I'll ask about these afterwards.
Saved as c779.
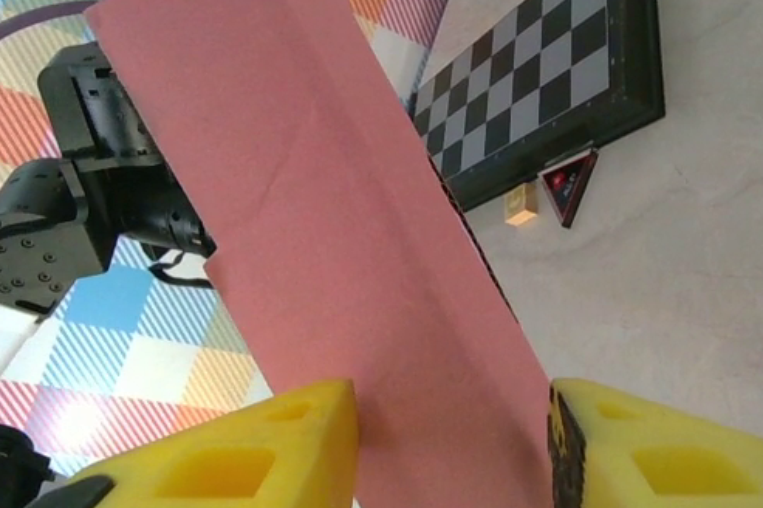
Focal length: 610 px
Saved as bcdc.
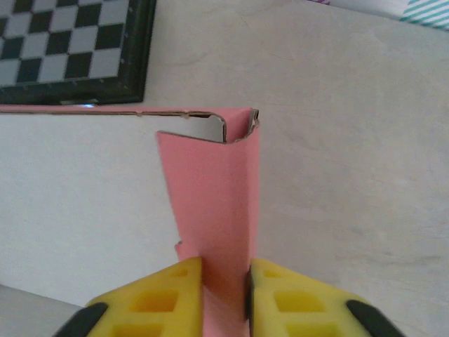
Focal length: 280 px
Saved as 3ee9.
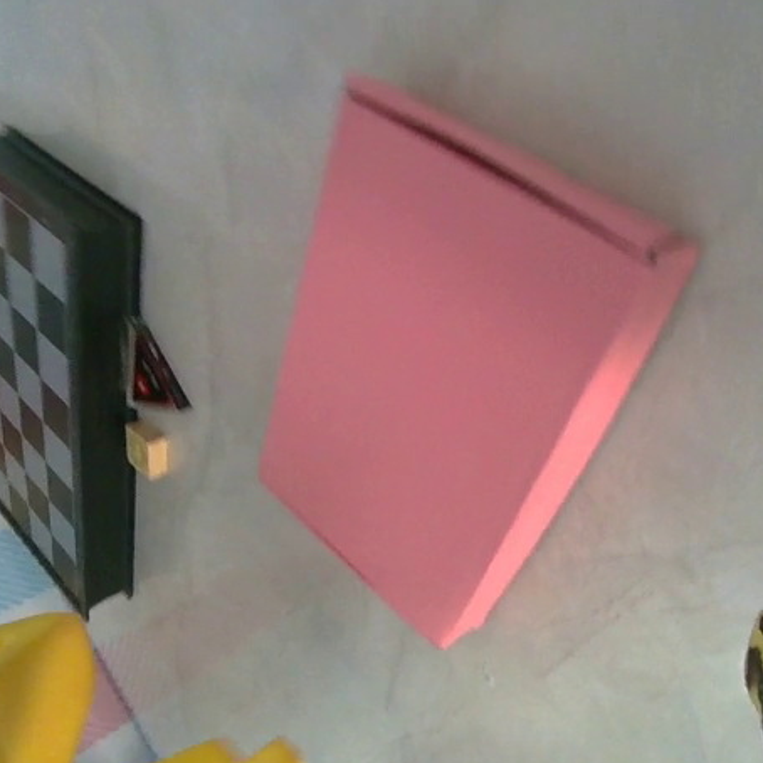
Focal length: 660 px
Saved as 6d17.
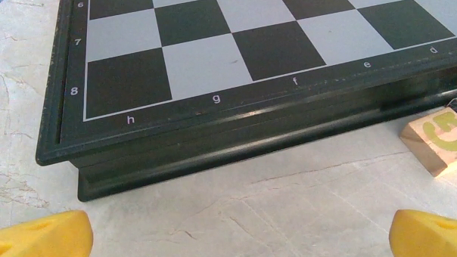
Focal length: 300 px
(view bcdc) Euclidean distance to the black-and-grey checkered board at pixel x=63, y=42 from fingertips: 41.8 centimeters
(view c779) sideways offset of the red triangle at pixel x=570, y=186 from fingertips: right by 10.5 centimeters
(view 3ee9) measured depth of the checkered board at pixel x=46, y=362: 45.2 centimeters
